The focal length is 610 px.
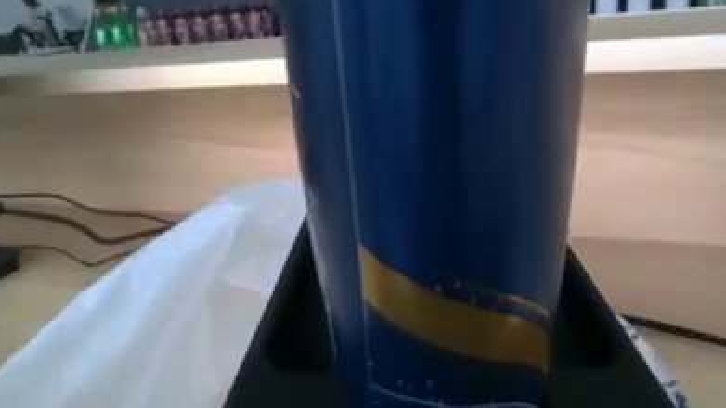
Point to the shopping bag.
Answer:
(138, 377)

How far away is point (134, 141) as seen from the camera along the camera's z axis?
619mm

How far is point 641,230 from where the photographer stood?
0.45 m

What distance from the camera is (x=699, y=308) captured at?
1.197ft

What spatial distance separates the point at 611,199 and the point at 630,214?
0.057 ft

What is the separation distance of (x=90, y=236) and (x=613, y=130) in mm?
484

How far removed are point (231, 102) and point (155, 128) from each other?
0.10m

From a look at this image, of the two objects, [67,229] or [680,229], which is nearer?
[680,229]

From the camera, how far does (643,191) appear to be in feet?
1.44

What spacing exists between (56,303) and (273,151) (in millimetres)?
217

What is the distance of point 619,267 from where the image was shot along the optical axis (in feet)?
1.38

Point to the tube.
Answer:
(435, 153)

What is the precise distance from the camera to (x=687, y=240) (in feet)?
1.43

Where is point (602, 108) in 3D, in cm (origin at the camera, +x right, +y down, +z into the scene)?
(17.0, -6.8, 42.7)

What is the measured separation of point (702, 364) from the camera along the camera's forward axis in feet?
1.05

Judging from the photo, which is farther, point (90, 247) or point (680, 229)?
point (90, 247)

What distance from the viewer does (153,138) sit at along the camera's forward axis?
0.61 meters

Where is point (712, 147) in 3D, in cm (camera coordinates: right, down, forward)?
(23.8, -3.9, 40.7)
